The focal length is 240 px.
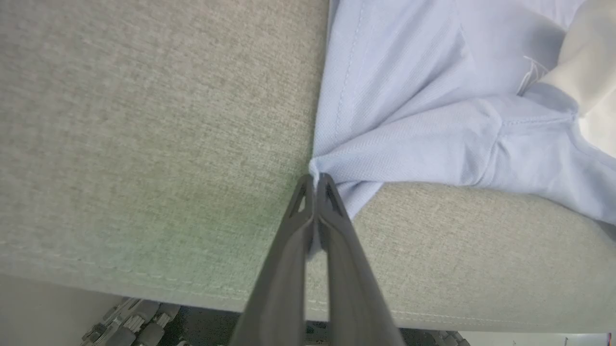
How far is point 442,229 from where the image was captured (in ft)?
0.464

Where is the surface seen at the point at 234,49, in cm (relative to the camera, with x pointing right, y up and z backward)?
(-2.9, 4.7, -9.5)

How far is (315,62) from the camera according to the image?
108 mm

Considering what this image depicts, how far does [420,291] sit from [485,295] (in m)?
0.066

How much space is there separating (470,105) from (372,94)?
59 millimetres

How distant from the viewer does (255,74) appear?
0.098 m

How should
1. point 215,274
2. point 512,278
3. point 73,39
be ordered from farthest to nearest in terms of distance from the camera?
point 512,278
point 215,274
point 73,39

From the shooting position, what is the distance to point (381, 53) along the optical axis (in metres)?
0.115

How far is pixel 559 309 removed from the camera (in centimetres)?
21.1

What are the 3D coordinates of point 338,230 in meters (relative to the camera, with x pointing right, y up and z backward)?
(0.010, -0.021, -0.073)

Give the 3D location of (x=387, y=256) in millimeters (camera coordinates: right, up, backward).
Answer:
(46, -52, -132)

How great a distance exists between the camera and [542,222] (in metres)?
0.181

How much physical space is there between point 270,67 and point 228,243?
0.257ft

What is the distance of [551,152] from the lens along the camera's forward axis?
0.149m

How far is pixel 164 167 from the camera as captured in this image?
9.0 cm

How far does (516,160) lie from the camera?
138 millimetres

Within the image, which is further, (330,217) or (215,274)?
(215,274)

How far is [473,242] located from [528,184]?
52 millimetres

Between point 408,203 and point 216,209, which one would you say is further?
point 408,203

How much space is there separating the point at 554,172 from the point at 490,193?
49 millimetres

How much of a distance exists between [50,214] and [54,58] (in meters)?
0.054

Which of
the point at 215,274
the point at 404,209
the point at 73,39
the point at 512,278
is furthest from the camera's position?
the point at 512,278

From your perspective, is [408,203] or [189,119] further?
[408,203]
